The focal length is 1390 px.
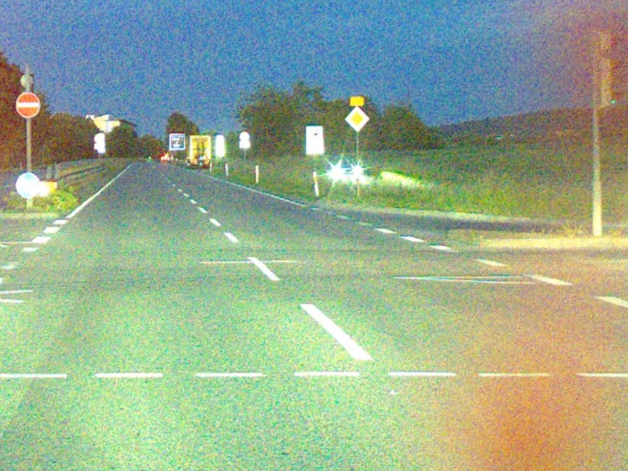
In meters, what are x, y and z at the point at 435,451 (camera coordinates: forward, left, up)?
(7.47, -0.63, -1.08)

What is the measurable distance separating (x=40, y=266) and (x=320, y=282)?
439 centimetres

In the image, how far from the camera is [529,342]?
12.0m

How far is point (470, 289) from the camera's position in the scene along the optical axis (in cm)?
1695

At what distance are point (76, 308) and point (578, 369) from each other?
221 inches

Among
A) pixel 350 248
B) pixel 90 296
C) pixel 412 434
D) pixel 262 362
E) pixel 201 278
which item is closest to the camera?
pixel 412 434

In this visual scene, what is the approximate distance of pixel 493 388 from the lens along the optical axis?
9599 mm

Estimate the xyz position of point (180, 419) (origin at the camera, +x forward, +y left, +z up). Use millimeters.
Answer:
(8155, 781, -1023)

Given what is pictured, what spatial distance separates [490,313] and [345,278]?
13.4 ft

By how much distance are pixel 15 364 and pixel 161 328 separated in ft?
7.99

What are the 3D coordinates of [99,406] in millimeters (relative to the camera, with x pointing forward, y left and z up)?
(8569, 1329, -1009)

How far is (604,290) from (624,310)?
2.51 meters

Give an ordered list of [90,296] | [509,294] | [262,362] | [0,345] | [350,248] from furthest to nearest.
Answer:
[350,248] → [509,294] → [90,296] → [0,345] → [262,362]

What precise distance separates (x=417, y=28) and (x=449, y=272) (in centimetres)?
2737

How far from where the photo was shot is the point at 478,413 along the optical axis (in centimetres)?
856

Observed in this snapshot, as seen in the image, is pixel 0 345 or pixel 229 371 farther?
pixel 0 345

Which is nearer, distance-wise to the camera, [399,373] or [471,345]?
[399,373]

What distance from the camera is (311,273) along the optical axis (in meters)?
18.8

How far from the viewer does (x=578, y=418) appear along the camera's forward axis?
851 centimetres

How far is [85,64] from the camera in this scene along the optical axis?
34.7m

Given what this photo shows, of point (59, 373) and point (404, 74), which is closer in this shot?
point (59, 373)

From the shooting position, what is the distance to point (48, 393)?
9087 mm

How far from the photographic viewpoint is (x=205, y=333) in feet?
40.2
